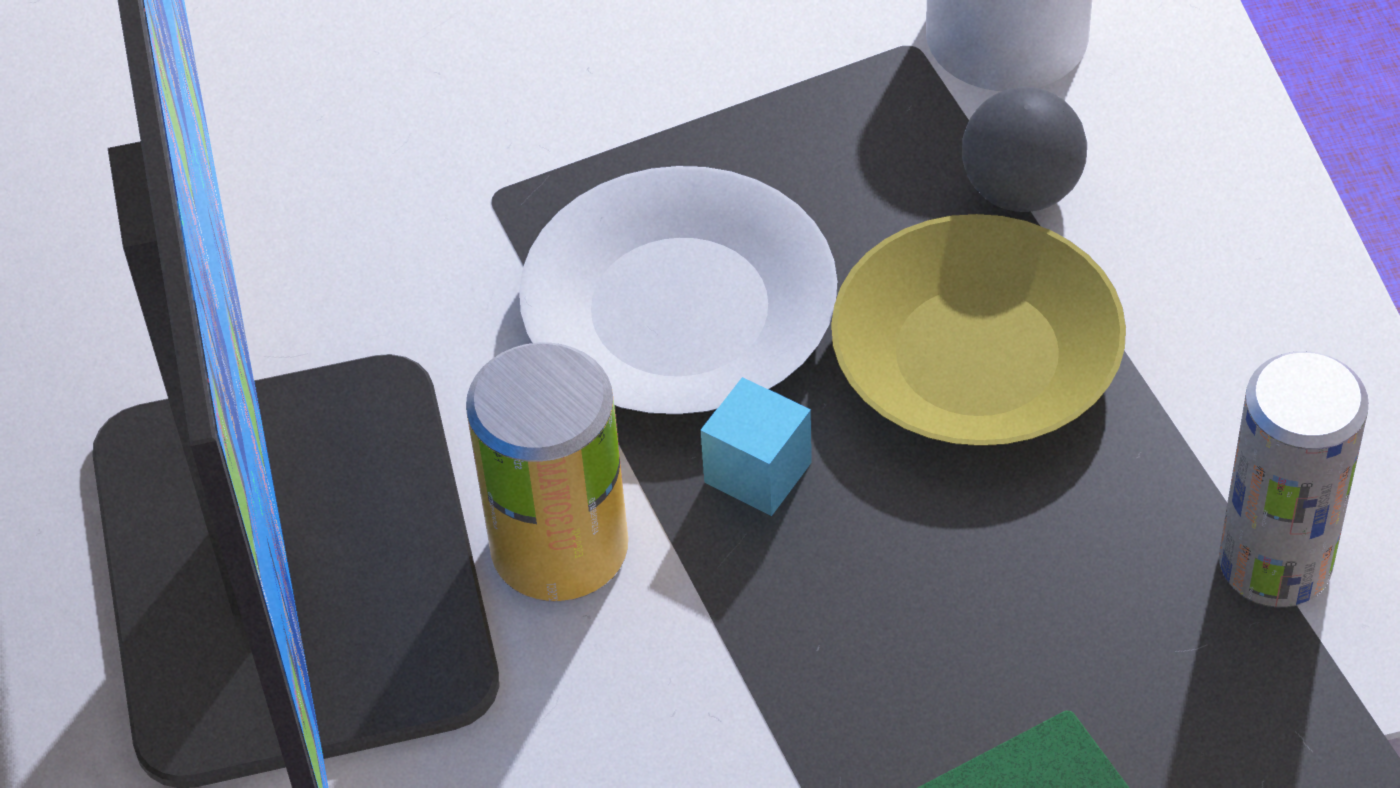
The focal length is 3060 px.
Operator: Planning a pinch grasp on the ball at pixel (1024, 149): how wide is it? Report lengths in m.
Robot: 0.06
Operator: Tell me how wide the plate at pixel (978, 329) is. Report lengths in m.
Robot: 0.14
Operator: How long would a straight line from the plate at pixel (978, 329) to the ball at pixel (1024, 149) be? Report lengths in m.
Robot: 0.09
